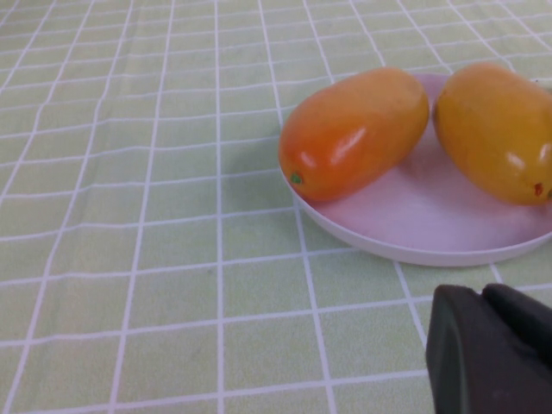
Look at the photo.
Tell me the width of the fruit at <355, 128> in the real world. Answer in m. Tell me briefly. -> The estimated width of the fruit at <355, 128> is 0.062 meters.
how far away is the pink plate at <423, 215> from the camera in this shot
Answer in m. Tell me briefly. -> Relative to the camera, the pink plate at <423, 215> sits at a depth of 0.307 meters.
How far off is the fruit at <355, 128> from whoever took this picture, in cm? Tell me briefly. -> The fruit at <355, 128> lies at roughly 28.7 centimeters from the camera.
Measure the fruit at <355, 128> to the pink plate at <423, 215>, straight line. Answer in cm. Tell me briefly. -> The estimated distance from the pink plate at <423, 215> to the fruit at <355, 128> is 6.7 centimeters.
